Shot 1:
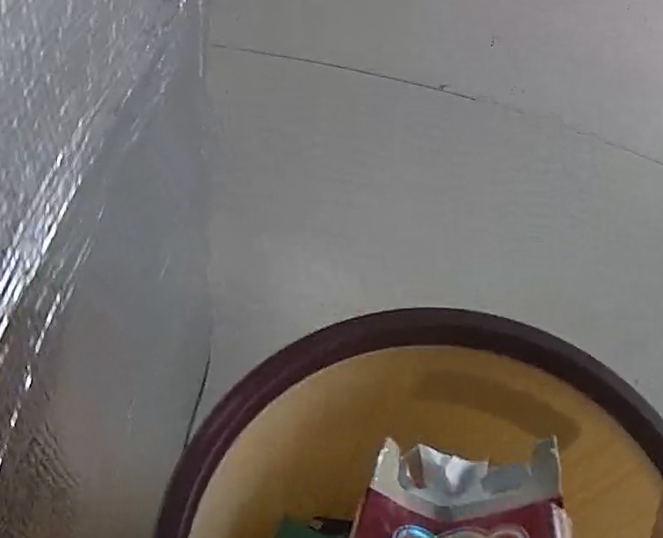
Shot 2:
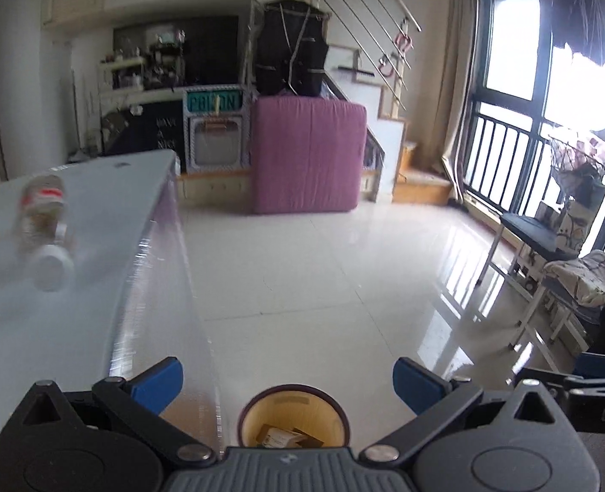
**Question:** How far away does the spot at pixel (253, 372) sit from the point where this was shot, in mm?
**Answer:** The camera is 1035 mm from the spot at pixel (253, 372).

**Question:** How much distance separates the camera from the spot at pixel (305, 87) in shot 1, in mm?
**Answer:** 792 mm or so.

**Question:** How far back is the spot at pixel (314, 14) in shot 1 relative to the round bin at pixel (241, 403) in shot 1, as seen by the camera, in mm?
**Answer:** 630 mm farther.

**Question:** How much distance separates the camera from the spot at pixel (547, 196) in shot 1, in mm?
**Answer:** About 754 mm from the camera.

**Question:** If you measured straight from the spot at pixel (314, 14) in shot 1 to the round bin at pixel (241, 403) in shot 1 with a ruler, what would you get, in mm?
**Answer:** Approximately 761 mm.

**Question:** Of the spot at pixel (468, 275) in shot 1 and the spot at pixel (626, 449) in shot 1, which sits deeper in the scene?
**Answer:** Probably the spot at pixel (468, 275) in shot 1.

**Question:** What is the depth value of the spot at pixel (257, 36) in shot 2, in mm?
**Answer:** Its depth is about 1679 mm.

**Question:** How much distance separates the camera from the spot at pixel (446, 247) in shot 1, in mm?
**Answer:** Somewhere near 674 mm.

